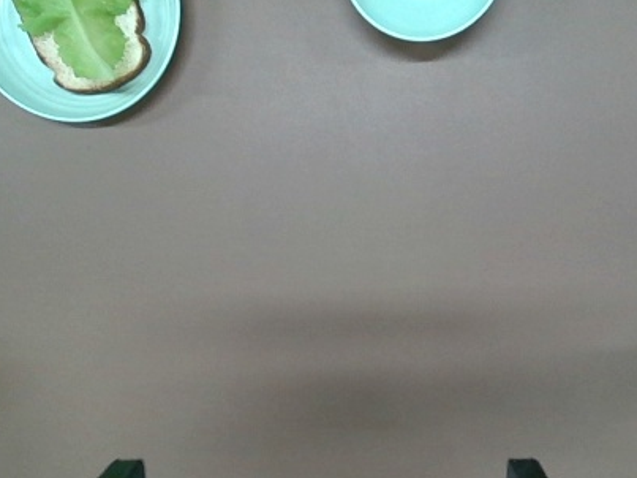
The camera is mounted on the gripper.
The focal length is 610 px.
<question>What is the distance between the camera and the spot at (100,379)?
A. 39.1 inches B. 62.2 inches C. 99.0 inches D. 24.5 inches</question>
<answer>D</answer>
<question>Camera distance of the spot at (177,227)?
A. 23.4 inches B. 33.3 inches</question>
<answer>A</answer>
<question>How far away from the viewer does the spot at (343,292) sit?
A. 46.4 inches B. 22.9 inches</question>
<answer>B</answer>
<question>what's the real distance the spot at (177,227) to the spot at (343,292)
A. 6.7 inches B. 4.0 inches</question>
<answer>A</answer>
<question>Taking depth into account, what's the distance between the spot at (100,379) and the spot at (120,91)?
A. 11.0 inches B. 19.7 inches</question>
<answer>A</answer>
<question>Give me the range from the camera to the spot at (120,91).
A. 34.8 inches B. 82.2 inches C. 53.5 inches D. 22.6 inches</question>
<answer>D</answer>
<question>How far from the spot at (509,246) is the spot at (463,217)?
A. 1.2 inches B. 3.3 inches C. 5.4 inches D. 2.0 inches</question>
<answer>D</answer>
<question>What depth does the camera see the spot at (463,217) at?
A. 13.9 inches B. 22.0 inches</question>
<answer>B</answer>
